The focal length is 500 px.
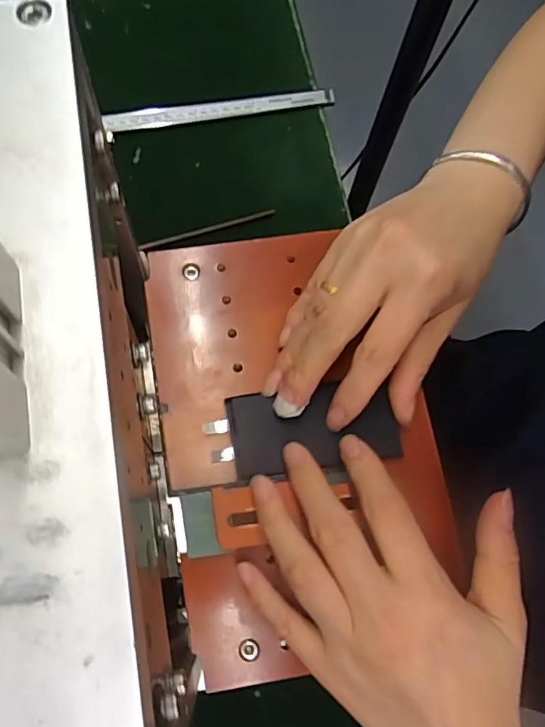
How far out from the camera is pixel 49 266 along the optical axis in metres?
0.13

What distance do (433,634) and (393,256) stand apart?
158 millimetres

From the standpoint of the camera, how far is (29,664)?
9.6 centimetres

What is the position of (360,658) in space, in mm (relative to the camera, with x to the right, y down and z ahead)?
(36, 121, 191)

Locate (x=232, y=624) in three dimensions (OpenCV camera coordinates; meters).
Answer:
(-0.019, 0.124, 0.221)

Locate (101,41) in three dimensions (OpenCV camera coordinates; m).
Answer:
(-0.157, -0.285, 0.500)

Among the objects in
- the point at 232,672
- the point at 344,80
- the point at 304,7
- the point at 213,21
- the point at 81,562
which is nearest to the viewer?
the point at 81,562

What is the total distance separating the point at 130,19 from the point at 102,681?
56.0 cm

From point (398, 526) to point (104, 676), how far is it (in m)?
0.14

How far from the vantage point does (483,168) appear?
27.7cm

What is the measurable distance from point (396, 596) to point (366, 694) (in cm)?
4.5

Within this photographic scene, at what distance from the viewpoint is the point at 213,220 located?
43.2 centimetres

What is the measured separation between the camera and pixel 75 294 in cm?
13.1

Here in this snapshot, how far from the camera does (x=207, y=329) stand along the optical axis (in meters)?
0.28

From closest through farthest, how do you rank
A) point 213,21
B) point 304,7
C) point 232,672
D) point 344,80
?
point 232,672, point 213,21, point 304,7, point 344,80

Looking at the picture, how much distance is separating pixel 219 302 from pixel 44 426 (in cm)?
17.5

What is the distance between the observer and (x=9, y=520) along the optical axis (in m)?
0.11

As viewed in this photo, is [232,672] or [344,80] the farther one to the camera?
[344,80]

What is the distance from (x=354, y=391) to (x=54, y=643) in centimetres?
17.8

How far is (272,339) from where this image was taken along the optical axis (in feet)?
0.91

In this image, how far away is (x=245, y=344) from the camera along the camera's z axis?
0.28 m

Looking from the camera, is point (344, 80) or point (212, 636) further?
point (344, 80)

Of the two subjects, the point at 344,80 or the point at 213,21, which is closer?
the point at 213,21
